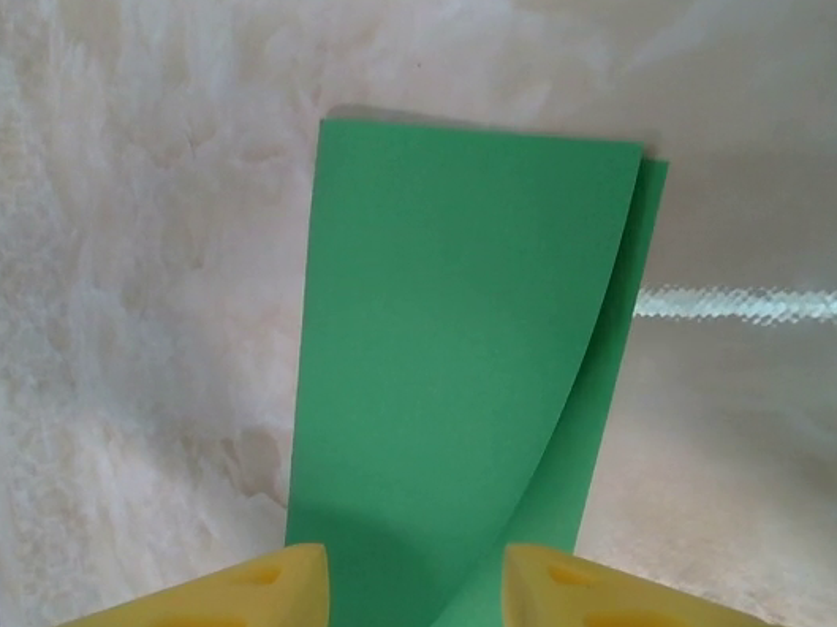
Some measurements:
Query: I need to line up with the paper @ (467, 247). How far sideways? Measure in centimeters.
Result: 1.2 centimeters to the right.
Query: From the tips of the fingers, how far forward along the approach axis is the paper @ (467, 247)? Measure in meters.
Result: 0.067 meters.
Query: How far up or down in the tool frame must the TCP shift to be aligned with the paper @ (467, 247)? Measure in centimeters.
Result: 2.9 centimeters up.
